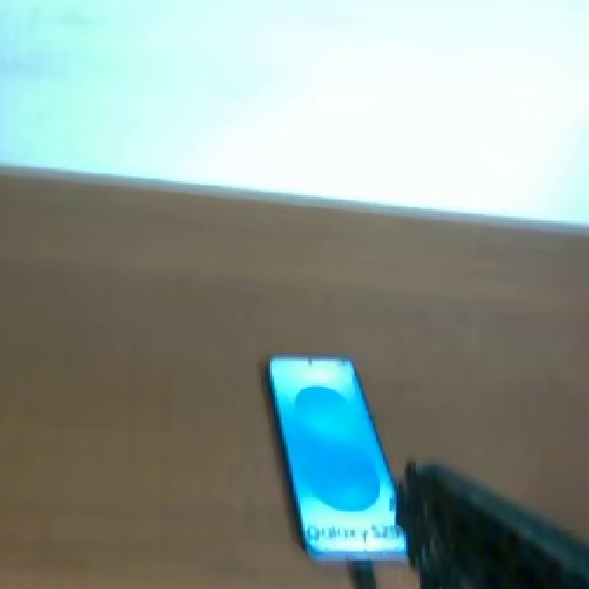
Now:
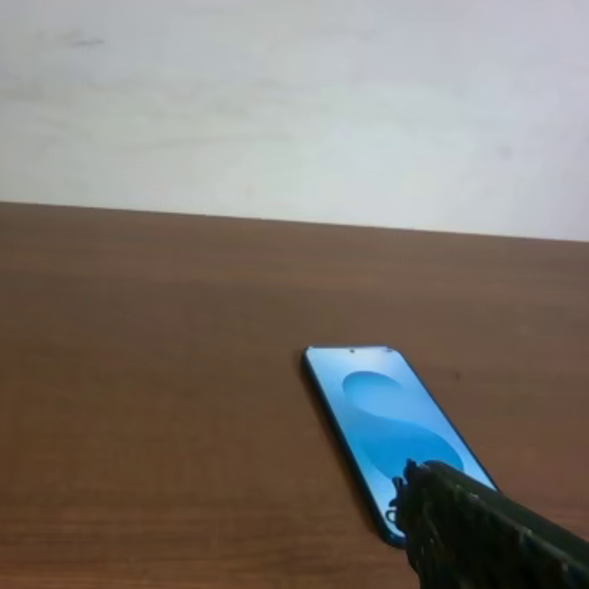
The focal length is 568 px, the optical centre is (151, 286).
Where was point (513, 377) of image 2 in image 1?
[449, 390]
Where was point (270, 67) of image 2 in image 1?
[272, 52]
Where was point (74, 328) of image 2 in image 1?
[68, 328]
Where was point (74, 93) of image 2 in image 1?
[73, 69]
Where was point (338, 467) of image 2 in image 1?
[279, 481]
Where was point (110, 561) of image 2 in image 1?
[88, 564]
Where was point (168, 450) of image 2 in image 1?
[141, 461]
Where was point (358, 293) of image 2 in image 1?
[330, 289]
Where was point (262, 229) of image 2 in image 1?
[253, 205]
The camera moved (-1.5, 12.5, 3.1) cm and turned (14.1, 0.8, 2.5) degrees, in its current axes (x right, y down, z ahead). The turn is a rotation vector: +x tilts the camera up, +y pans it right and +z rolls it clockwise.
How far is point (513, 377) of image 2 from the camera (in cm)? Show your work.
Same point in image 1: (449, 390)
Lens distortion: small
With the camera's turn undone = (449, 390) rotated by (-14.1, -0.8, -2.5) degrees = (469, 529)
Shift in y = 529 - 377 = 152 px
Pixels from centre = 529 - 286 = 243 px
Depth = (focal length * move down - pixels from centre * move ahead) / shift = (568 * 12.5 - 243 * 3.1) / 152 = (7100 - 753.3) / 152 = 6346.7 / 152 = 41.8 cm
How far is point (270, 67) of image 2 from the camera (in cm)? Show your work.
Same point in image 1: (272, 52)
Lens distortion: small
With the camera's turn undone = (272, 52) rotated by (-14.1, -0.8, -2.5) degrees = (249, 199)
Shift in y = 199 - 67 = 132 px
Pixels from centre = 199 - 286 = -87 px
Depth = (focal length * move down - pixels from centre * move ahead) / shift = (568 * 12.5 - (-87) * 3.1) / 132 = (7100 - (-269.7)) / 132 = 7369.7 / 132 = 55.8 cm
